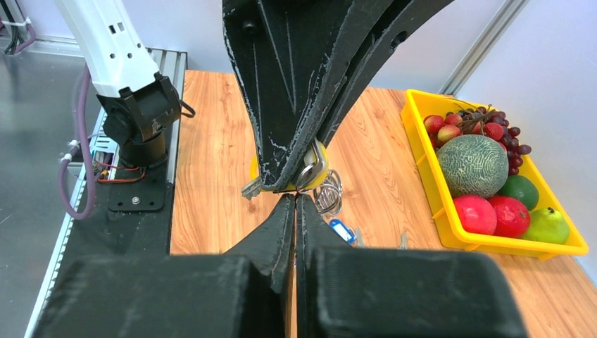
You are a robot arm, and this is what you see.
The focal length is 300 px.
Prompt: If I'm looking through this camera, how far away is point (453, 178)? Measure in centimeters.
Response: Maybe 51.8cm.

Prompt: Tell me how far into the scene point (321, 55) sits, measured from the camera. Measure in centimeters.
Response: Close to 11.4cm.

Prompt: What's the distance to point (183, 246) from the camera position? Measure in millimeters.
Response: I'd say 409mm.

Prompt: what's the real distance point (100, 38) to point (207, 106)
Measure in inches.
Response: roughly 10.9in

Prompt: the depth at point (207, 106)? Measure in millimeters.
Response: 587mm.

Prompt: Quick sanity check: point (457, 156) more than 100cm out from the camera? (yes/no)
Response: No.

